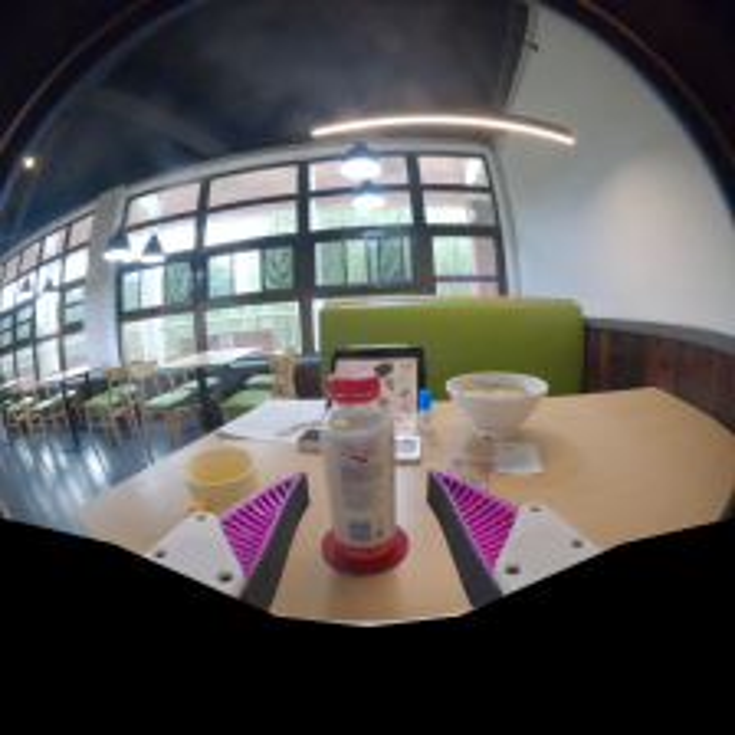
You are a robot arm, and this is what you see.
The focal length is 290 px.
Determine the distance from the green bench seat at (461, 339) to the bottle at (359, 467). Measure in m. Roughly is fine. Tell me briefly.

The distance from the green bench seat at (461, 339) to the bottle at (359, 467) is 1.13m.

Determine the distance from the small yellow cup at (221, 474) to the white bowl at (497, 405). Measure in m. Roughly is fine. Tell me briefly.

The distance from the small yellow cup at (221, 474) to the white bowl at (497, 405) is 0.41m.

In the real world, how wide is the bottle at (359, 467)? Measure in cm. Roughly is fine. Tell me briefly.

The width of the bottle at (359, 467) is 5cm.

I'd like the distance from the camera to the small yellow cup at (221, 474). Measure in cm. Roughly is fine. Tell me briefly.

The small yellow cup at (221, 474) has a depth from the camera of 29cm.

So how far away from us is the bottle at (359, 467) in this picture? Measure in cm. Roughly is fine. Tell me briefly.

From the viewpoint of this photo, the bottle at (359, 467) is 19cm away.

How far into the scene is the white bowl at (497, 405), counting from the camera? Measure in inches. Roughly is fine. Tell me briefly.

The white bowl at (497, 405) is at a depth of 17in.

